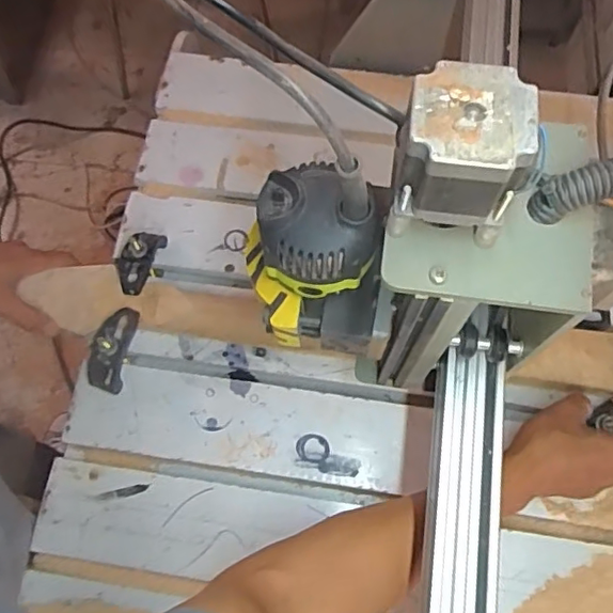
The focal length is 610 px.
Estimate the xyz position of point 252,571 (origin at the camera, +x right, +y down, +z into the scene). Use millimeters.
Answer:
(-39, 194, 448)

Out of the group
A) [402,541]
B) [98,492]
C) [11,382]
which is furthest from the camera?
[11,382]

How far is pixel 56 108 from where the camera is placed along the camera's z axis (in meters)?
1.72

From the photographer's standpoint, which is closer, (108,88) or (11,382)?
(11,382)

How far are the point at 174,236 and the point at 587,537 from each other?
52.4 centimetres

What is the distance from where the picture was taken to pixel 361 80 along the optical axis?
2.513ft

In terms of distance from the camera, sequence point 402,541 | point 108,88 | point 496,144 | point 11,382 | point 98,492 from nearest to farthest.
point 496,144 → point 402,541 → point 98,492 → point 11,382 → point 108,88

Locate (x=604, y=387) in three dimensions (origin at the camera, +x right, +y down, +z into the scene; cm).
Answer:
(28.8, 7.8, 59.4)

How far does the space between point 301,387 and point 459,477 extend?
26.2 cm

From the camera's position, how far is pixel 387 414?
0.62m

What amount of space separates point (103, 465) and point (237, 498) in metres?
0.14

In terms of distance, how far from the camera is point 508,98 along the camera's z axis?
0.28 metres

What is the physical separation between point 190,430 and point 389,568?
9.98 inches

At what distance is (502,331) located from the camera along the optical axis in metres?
0.41

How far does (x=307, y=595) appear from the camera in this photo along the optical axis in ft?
1.42

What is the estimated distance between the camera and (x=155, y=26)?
176.7 cm

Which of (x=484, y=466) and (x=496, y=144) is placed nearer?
(x=496, y=144)

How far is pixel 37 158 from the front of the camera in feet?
5.38

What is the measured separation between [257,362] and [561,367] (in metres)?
0.30

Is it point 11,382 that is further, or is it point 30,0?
point 30,0

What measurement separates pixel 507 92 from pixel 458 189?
0.05 metres

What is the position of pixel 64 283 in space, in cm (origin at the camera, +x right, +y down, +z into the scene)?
(-24.7, -2.4, 62.5)

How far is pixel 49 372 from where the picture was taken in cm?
144.8
